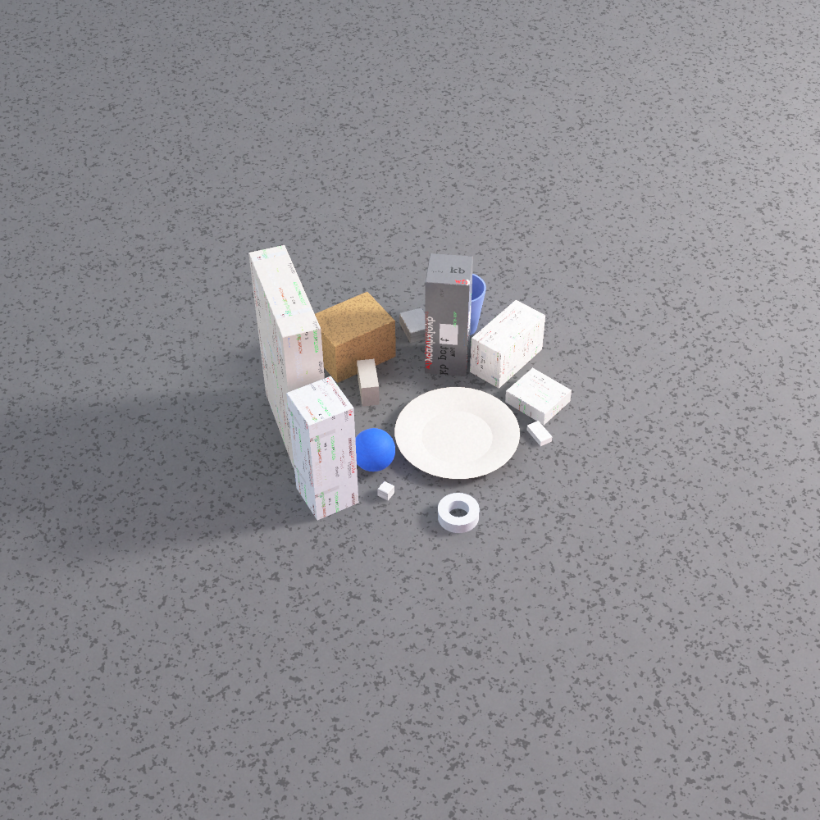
depth from camera for the block seen at (539, 433)
[feet] Roughly is fine.
Answer:
7 ft.
camera to the spot at pixel (330, 368) distance pls
[feet] Roughly is fine.
Answer:
7 ft.
Please tell me the depth of the spot at pixel (551, 380) as seen from the camera. [feet] Roughly is fine.
Answer:
7 ft.
